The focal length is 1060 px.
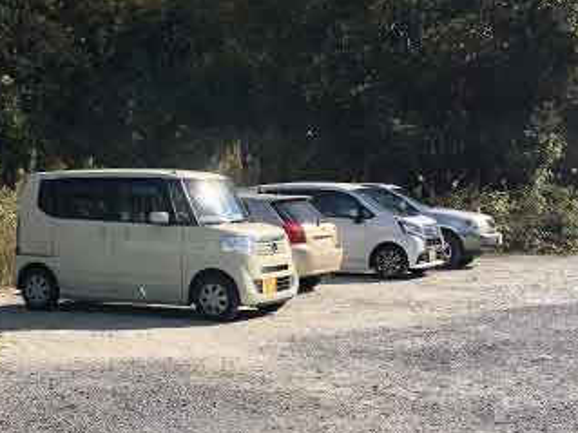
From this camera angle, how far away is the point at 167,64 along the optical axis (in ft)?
95.6

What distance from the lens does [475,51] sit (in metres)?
26.7

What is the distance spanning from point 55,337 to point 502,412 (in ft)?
16.7

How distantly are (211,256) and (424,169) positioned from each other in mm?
15470

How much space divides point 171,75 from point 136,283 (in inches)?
670

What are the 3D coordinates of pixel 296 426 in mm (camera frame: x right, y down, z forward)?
(49, 1443, 7267)

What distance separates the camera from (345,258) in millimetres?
17310

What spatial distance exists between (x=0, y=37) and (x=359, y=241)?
41.6 feet

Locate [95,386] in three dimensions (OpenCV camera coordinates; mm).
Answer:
(-1563, 1375, 8426)

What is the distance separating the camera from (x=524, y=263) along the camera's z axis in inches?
803

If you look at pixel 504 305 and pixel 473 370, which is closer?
pixel 473 370

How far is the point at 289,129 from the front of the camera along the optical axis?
95.0 feet

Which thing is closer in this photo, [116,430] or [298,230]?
[116,430]

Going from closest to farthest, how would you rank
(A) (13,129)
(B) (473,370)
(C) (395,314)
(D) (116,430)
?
(D) (116,430) < (B) (473,370) < (C) (395,314) < (A) (13,129)

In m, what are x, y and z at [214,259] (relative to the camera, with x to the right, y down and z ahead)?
(-0.85, 0.50, 12.12)

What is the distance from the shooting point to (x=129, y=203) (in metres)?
12.6

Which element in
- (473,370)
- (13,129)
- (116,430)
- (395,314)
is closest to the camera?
(116,430)

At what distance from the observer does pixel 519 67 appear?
26398 millimetres

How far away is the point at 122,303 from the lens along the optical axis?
13413 millimetres

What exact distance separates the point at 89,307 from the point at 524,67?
16.0 meters

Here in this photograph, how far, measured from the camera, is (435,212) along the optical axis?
1954 centimetres

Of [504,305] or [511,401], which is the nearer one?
[511,401]

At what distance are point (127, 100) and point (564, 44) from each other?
35.5 feet
